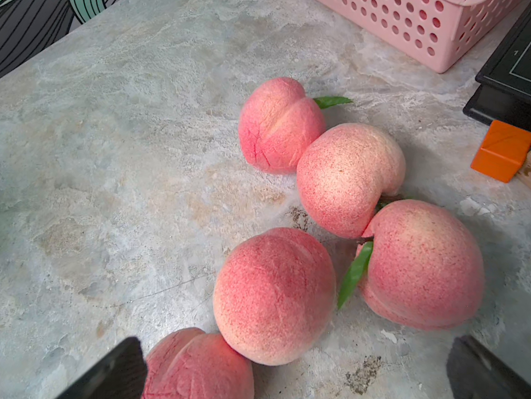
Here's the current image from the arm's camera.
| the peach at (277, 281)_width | 69mm |
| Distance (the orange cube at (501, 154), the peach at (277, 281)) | 185mm |
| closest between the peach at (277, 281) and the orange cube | the peach |
